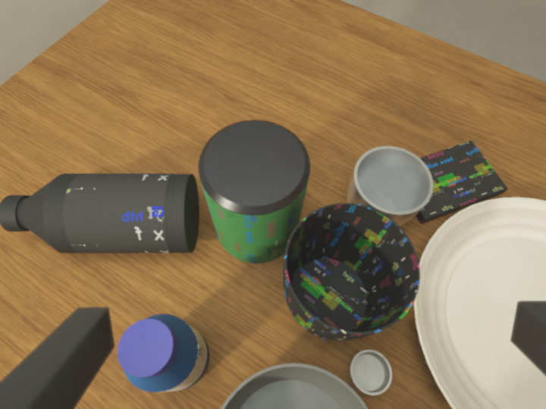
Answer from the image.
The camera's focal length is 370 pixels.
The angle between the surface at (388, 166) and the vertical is 5°.
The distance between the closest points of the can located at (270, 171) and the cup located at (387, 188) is 4.1 centimetres.
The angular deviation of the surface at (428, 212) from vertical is 90°.
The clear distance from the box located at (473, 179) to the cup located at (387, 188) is 1.2 centimetres.
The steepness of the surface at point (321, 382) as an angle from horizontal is 75°.
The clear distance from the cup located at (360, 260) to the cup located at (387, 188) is 2.0 centimetres.
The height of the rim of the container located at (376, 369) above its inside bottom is 1.0 centimetres.
